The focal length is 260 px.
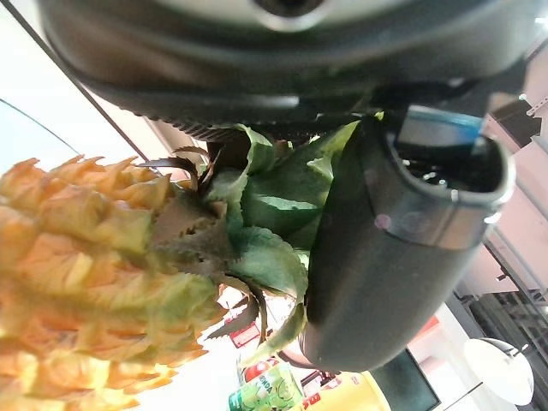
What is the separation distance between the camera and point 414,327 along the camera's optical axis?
73 mm

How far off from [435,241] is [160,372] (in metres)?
0.087

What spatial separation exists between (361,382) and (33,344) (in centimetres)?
39.0

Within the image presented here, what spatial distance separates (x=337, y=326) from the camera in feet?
0.249

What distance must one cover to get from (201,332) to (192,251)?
0.028m

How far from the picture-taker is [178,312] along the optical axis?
7.8 centimetres

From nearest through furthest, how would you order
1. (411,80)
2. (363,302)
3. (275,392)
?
(411,80), (363,302), (275,392)

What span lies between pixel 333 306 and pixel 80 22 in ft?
0.260

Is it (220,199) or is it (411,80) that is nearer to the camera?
(411,80)

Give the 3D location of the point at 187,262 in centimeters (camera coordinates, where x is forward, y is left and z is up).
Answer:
(7.8, 2.9, -1.4)

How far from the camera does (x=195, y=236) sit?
7.6 cm

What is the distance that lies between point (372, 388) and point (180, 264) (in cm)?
38.1

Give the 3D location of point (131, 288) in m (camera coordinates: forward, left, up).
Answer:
(0.073, 0.043, -0.021)

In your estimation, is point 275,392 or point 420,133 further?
point 275,392

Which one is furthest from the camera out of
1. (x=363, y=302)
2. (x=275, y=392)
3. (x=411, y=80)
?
(x=275, y=392)

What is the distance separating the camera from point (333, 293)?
72 mm

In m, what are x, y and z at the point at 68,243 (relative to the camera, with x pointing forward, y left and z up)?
(0.069, 0.058, -0.007)

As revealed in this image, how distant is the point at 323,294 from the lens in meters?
0.075

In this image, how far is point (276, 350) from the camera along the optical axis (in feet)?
0.295

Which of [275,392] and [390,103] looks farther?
[275,392]

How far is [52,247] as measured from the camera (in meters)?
0.067

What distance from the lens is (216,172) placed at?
8.7 cm

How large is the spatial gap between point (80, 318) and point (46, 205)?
0.032 m
